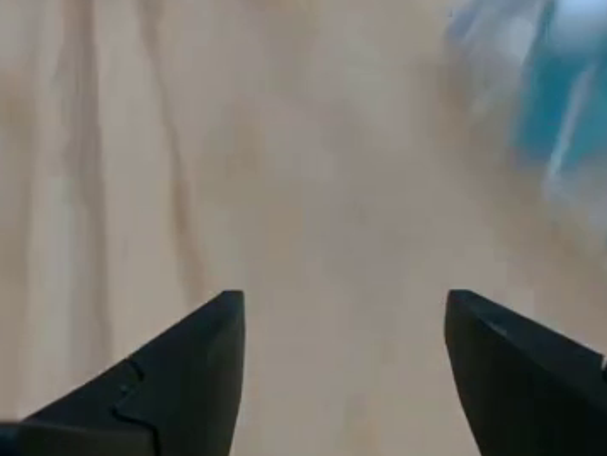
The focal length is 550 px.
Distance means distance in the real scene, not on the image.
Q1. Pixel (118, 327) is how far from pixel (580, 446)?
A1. Around 9.3 in

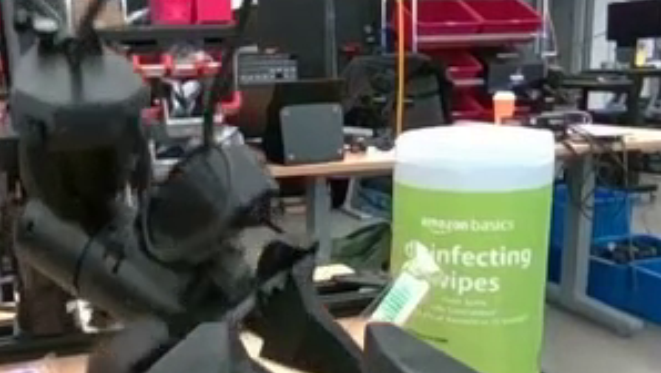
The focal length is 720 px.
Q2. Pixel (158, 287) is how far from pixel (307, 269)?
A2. Around 3.4 in

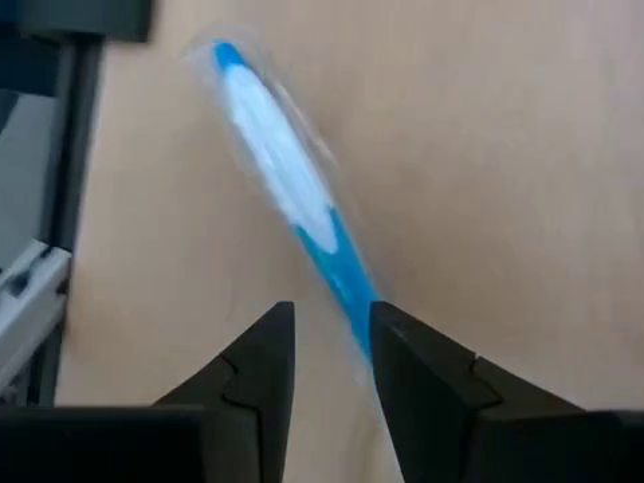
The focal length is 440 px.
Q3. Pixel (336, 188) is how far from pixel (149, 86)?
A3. Around 2.8 in

